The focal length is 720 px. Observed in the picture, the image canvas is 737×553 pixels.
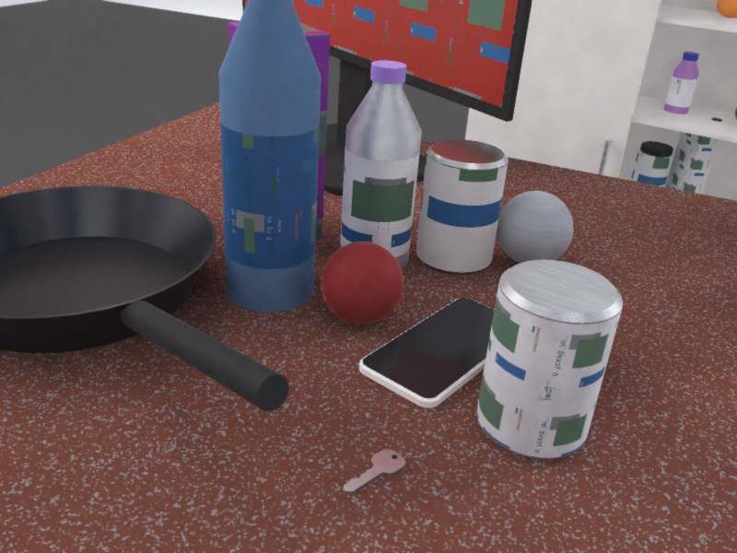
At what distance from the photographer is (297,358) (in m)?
0.540

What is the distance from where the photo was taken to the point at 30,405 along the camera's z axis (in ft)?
1.556

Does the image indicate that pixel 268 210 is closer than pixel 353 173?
Yes

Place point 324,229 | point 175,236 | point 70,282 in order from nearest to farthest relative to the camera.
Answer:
point 70,282 → point 175,236 → point 324,229

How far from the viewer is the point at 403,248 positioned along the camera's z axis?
669mm

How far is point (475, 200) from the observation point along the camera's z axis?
2.084 feet

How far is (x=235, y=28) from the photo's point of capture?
0.636 m

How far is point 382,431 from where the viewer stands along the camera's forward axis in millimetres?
474

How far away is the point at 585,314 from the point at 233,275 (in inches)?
11.76

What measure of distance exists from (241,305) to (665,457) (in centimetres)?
34.0

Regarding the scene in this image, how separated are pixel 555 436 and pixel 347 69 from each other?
59.0cm

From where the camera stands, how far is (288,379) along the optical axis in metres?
0.517

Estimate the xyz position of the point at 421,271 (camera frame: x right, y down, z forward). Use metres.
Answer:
(0.050, -0.005, 0.676)

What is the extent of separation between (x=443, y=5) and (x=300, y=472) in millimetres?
497

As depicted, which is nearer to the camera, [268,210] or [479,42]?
[268,210]

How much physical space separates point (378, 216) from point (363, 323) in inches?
4.43

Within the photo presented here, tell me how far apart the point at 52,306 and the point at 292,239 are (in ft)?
0.653

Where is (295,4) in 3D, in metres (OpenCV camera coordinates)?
(-0.096, -0.355, 0.937)

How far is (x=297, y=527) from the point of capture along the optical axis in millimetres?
399

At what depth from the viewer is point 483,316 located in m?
0.595

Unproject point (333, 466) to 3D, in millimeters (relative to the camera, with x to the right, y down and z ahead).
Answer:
(-21, 117, 443)

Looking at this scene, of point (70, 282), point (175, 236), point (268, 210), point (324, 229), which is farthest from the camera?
point (324, 229)
